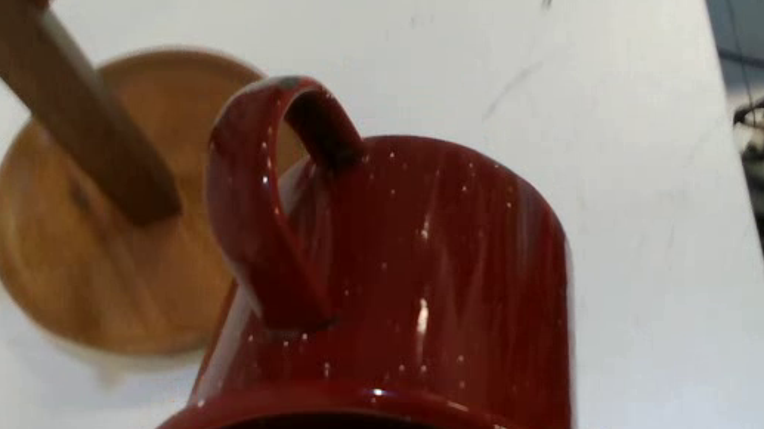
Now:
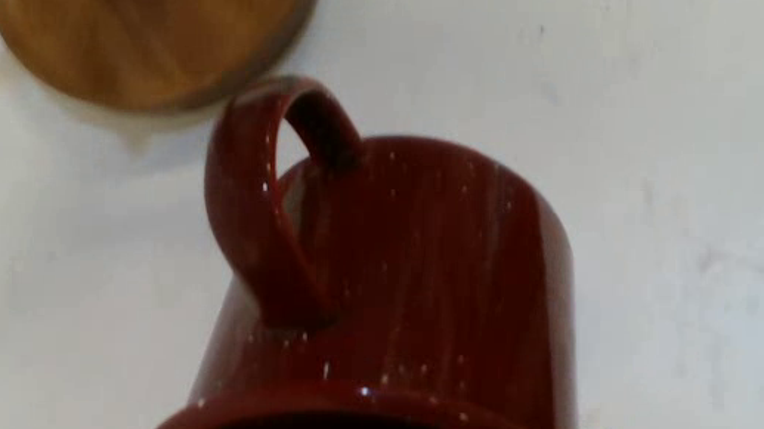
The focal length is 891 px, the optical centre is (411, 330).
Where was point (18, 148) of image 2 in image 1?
out of view
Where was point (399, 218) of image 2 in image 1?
moved
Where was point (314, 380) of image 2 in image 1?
moved
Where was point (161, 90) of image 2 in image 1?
[144, 337]
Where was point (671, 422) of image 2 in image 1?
out of view
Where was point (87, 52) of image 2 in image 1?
[77, 293]
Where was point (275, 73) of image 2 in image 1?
hidden
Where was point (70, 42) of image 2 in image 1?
[61, 281]
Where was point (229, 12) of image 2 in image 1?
[219, 272]
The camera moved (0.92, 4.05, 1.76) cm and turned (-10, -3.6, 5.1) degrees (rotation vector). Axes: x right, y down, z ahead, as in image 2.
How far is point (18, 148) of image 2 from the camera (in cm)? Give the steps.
Same point in image 1: out of view, so can't triangulate
Estimated depth ≈ 37.9 cm
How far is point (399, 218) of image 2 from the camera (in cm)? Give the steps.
Same point in image 1: it moved, so can't triangulate
Estimated depth ≈ 16.4 cm
